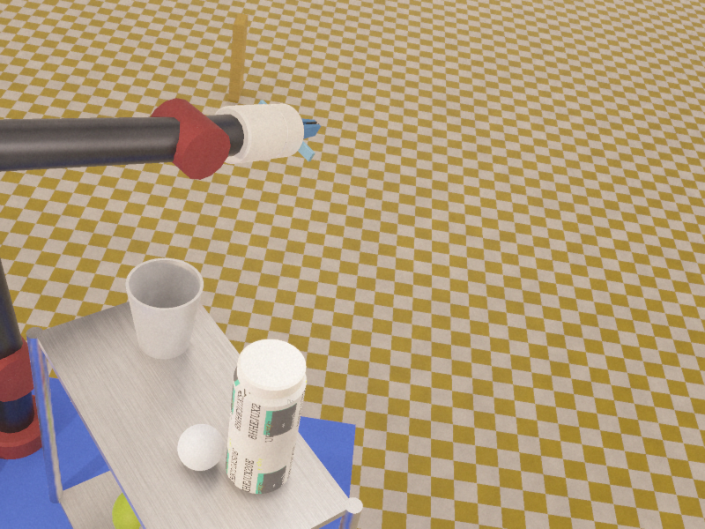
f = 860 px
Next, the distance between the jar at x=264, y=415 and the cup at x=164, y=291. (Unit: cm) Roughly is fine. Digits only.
26

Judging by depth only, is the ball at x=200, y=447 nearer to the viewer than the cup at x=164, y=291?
Yes.

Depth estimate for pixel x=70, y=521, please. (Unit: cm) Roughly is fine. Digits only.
108

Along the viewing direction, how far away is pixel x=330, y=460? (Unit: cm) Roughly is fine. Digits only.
121

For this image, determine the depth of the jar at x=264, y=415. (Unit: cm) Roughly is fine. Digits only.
72

